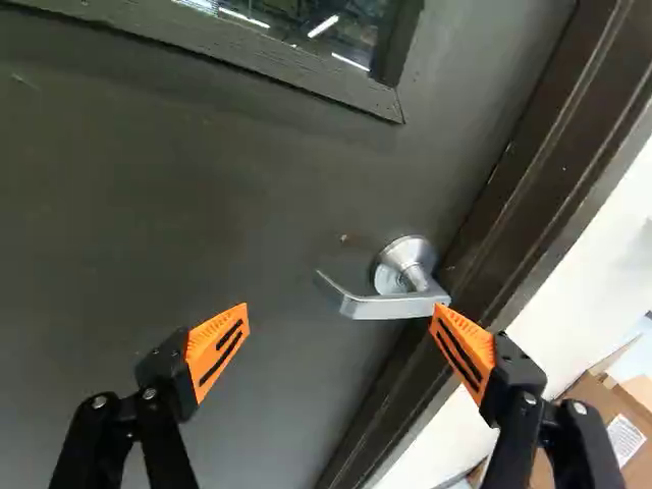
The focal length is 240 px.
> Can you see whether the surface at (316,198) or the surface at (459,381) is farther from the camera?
surface at (459,381)
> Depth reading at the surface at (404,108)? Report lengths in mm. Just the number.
201
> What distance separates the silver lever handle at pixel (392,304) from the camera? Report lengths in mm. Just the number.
225
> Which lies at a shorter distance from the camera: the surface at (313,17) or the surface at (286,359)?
surface at (313,17)
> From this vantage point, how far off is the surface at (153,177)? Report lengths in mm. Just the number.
170
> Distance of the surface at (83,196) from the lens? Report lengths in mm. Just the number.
161
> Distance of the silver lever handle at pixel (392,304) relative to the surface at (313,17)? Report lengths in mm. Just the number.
228
